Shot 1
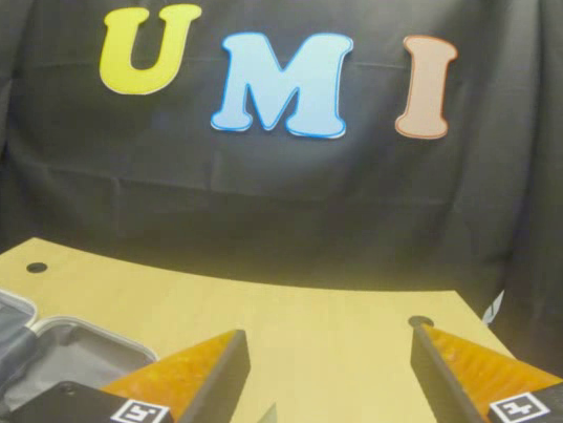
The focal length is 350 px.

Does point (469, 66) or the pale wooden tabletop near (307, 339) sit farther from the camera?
Point (469, 66).
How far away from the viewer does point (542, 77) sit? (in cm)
Approx. 67.9 cm.
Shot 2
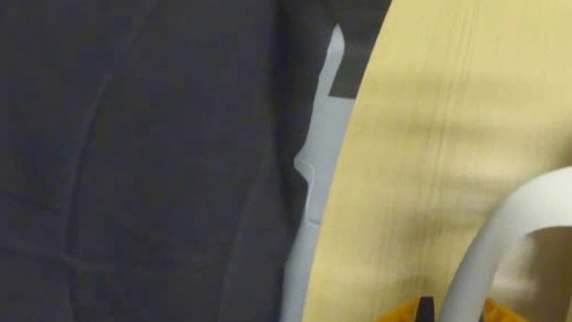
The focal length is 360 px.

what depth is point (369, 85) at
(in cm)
Approx. 27.0 cm.
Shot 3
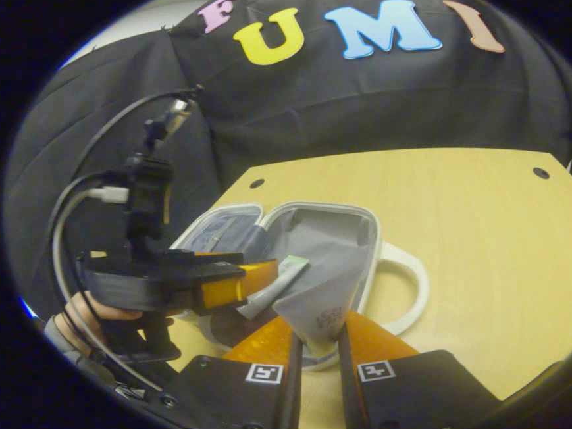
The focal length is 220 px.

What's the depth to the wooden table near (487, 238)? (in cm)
Approx. 24.1 cm.
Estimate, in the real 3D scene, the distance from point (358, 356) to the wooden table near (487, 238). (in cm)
Approx. 34.7 cm.
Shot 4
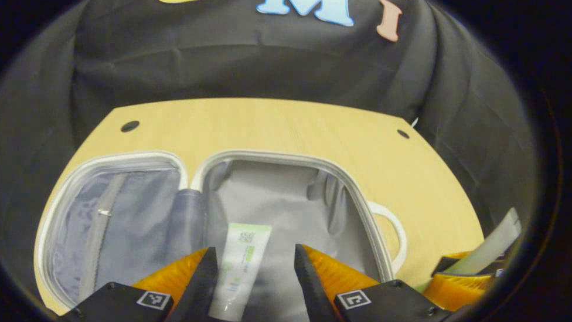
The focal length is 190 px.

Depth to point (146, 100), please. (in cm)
Approx. 60.3 cm.
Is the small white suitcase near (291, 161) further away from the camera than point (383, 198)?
No.
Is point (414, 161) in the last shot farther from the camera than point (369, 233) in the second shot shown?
Yes.
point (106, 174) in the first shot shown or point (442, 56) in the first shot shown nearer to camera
Point (442, 56) in the first shot shown.
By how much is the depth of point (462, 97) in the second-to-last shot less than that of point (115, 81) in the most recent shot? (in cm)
8.1 cm.
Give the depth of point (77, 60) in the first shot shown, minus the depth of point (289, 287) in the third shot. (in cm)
41.1 cm.
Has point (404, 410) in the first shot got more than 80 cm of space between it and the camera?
No.
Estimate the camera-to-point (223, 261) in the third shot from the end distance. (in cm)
Approx. 72.5 cm.
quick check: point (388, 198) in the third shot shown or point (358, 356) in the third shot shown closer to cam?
Point (358, 356) in the third shot shown.
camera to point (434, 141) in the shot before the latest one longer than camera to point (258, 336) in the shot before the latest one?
Yes.
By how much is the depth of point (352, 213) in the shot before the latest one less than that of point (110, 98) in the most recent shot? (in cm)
20.2 cm.
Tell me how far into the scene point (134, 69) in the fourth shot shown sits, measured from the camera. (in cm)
Approx. 50.2 cm.
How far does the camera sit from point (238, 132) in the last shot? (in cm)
Approx. 42.5 cm.
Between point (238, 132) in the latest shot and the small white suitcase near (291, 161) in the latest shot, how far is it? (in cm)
Approx. 21.4 cm.
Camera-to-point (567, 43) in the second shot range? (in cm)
Approx. 19.9 cm.
